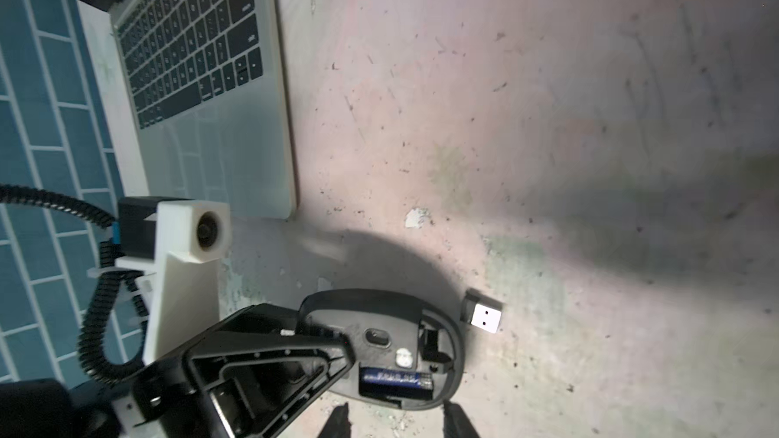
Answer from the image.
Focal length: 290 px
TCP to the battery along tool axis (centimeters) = 5.3
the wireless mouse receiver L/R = right
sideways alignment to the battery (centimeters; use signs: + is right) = +0.2
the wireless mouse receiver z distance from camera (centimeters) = 15.6
